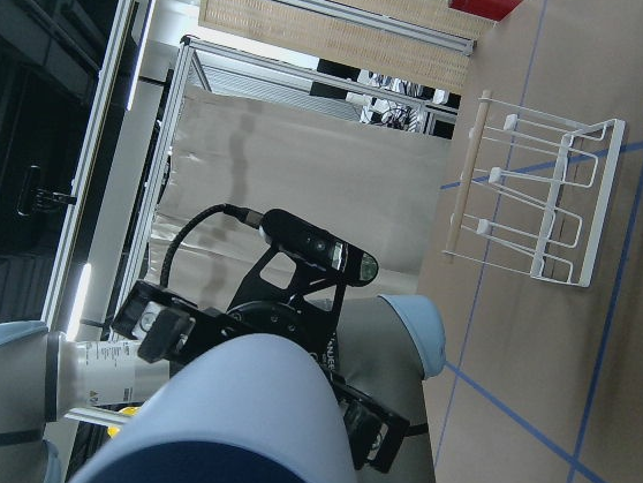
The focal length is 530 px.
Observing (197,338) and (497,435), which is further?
(497,435)

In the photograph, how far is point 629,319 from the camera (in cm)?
61.9

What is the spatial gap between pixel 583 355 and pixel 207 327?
552mm

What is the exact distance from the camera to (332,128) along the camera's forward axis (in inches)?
73.12

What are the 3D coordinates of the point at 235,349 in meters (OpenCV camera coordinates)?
(-0.027, 0.034, 0.166)

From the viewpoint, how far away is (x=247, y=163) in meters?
1.83

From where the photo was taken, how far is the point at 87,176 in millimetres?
1371

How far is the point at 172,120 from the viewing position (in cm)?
180.1

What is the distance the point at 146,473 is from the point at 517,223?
0.90 metres

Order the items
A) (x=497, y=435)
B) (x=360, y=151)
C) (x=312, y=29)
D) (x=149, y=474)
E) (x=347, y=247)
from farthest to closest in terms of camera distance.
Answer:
1. (x=360, y=151)
2. (x=312, y=29)
3. (x=497, y=435)
4. (x=347, y=247)
5. (x=149, y=474)

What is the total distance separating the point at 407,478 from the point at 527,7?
103.9 cm

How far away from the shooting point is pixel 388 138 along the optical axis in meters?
1.87

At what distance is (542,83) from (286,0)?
68.3 centimetres

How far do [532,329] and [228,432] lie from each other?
782 millimetres

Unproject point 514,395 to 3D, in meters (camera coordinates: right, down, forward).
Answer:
(0.296, 0.237, 0.830)

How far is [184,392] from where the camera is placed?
0.460 feet

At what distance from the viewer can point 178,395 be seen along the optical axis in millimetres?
139

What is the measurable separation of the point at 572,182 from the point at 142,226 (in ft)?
4.49

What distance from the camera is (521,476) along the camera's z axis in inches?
29.95

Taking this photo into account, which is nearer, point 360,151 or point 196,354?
point 196,354

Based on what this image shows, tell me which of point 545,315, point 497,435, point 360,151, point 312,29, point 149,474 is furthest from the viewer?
point 360,151

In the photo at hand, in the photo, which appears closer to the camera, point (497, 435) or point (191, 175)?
point (497, 435)

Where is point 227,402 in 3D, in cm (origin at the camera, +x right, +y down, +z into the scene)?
(-2.4, 4.1, 13.4)
